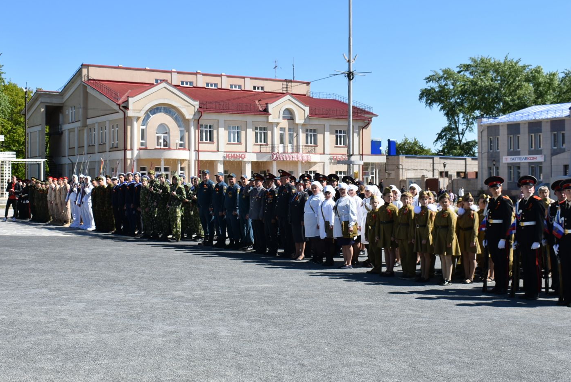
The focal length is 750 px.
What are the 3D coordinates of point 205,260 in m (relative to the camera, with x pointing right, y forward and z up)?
(-1.65, 15.67, -1.44)

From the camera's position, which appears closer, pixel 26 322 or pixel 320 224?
pixel 26 322

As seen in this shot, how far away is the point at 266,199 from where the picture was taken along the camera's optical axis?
1744 centimetres

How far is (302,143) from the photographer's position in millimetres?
62481

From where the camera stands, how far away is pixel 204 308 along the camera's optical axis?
955 centimetres

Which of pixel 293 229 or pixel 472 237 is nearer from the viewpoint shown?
pixel 472 237

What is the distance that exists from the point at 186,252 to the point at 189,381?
37.5 feet

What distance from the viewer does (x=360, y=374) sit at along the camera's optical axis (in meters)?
6.42

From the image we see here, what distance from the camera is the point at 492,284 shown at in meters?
12.8

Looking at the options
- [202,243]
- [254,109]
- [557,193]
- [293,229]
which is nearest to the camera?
[557,193]

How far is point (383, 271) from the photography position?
563 inches

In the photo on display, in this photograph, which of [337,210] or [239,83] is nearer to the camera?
[337,210]

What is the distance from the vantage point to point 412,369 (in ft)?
21.7

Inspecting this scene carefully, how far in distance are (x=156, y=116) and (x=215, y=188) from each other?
37323 mm

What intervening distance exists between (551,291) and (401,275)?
9.11 ft

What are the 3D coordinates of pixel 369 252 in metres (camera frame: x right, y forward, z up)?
(1.57, 14.18, -1.16)

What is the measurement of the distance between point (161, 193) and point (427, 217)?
1075cm

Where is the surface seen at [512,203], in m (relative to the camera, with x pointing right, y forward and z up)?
(3.52, 11.74, -0.20)

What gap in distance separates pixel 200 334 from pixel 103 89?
52788 mm

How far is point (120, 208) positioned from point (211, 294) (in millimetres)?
13568

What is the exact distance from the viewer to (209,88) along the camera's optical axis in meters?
65.3

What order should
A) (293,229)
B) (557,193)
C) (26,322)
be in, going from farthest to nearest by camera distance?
(293,229), (557,193), (26,322)

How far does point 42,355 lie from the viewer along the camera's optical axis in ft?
22.6
